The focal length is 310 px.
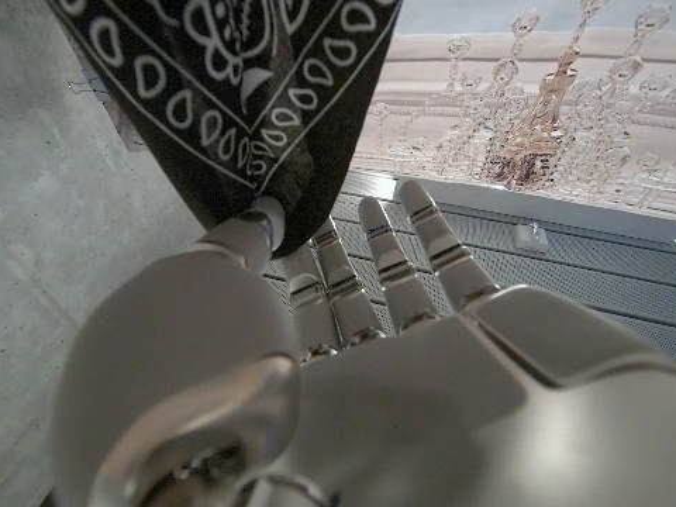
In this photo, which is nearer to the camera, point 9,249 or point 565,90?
point 565,90

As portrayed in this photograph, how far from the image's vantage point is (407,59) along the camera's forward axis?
1.150ft

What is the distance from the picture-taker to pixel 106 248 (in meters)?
0.801

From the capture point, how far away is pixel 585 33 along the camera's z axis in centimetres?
30.6

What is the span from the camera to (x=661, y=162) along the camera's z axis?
1.208 feet

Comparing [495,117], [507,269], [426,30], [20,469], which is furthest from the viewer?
[507,269]

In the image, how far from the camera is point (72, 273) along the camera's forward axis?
0.723 meters

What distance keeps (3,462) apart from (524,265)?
1711mm

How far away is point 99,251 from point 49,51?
0.405 m

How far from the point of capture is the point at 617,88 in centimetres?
33.4

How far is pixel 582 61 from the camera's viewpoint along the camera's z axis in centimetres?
32.4

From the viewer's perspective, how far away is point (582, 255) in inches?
55.33

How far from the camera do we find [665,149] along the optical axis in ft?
1.180

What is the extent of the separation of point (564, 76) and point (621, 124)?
0.087 metres

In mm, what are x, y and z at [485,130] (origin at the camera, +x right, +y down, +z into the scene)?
(177, -137, 391)

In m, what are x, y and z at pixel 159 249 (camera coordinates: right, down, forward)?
(-0.581, -0.010, 0.998)

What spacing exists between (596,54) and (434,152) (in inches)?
6.78

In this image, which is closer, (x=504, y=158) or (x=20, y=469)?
(x=504, y=158)

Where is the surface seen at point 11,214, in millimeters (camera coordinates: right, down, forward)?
(-632, -68, 585)

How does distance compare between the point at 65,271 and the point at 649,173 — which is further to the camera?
the point at 65,271

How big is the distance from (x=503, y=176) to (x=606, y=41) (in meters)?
0.158

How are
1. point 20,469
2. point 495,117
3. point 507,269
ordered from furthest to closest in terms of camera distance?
point 507,269, point 20,469, point 495,117

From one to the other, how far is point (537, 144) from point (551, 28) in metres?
0.122
